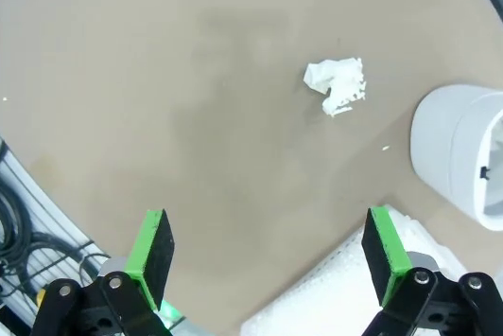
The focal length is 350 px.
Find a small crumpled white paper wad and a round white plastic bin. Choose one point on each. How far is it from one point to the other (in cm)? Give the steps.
Small crumpled white paper wad: pixel (335, 85), depth ≈ 36.9 cm
Round white plastic bin: pixel (458, 151), depth ≈ 30.7 cm
Difference across the image ≈ 13.3 cm
Depth difference = 36.9 - 30.7 = 6.2 cm
Distance = √(difference across the image² + depth difference²) = √(13.3² + 6.2²) = 14.7 cm
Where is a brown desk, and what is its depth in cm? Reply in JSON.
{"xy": [138, 43], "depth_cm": 33.5}
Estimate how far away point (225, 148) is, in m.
0.376
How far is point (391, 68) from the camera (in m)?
0.385
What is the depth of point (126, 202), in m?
0.371
